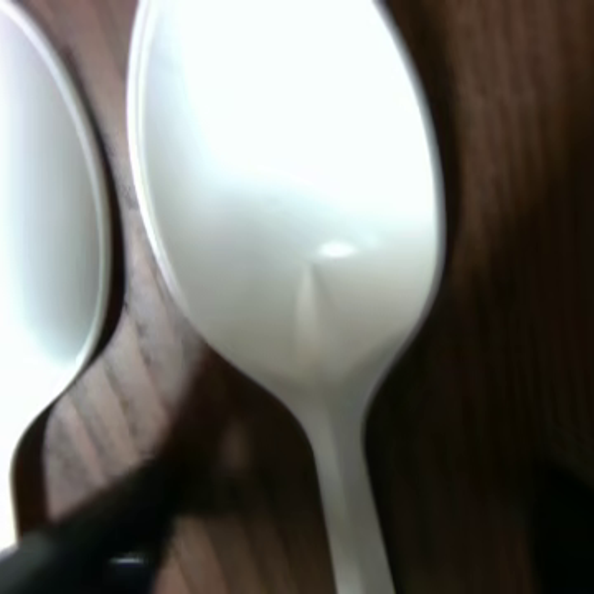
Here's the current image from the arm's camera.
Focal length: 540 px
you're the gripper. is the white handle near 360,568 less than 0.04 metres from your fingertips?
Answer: Yes.
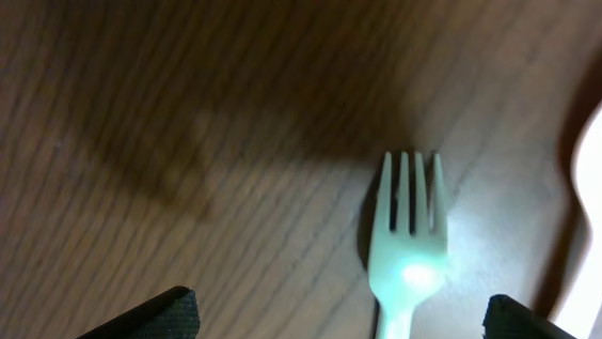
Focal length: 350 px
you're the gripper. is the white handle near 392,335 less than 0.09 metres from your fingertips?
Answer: Yes.
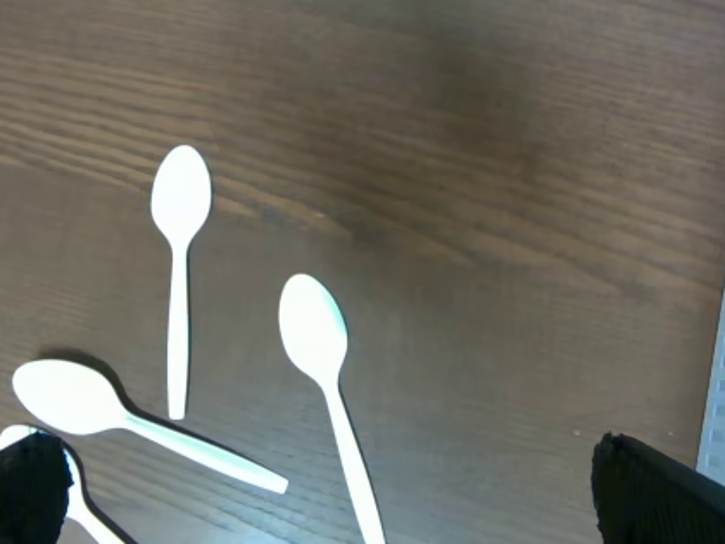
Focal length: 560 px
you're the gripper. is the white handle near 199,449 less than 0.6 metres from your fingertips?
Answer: Yes.
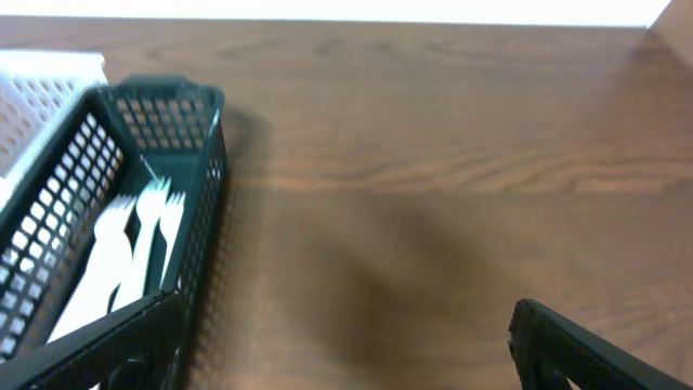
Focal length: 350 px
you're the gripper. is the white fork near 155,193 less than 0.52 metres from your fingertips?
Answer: Yes.
